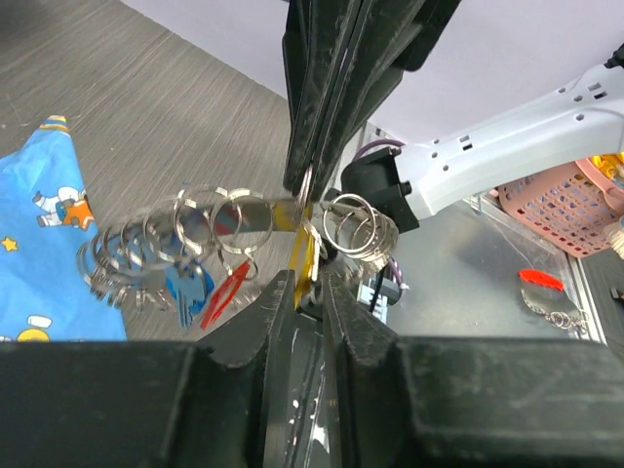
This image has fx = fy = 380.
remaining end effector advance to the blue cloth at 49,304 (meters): 0.066
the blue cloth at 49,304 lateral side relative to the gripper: left
